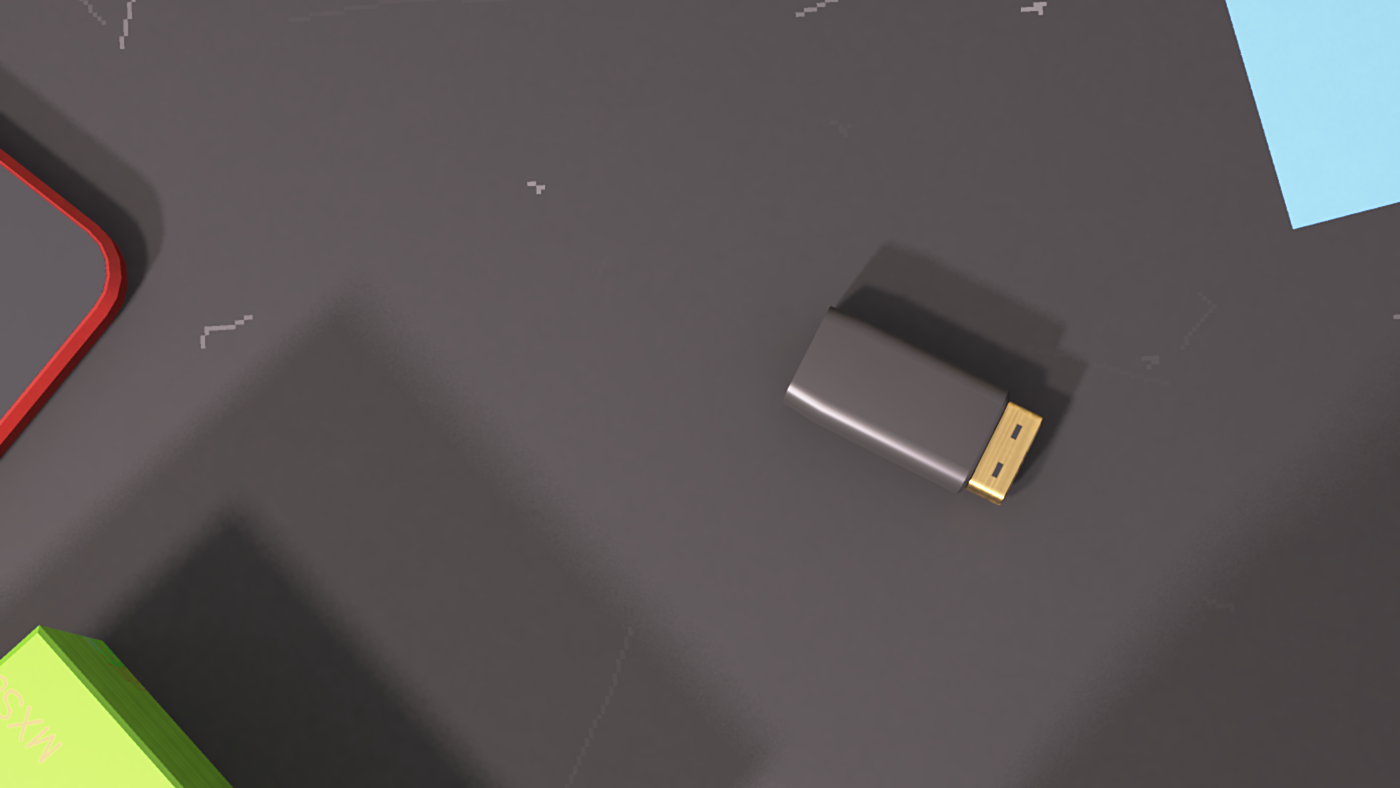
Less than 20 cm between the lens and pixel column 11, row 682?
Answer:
No
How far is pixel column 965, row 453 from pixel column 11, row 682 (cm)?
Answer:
14.4 cm
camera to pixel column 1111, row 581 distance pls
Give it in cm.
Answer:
43.6 cm
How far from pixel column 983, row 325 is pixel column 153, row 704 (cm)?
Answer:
14.1 cm
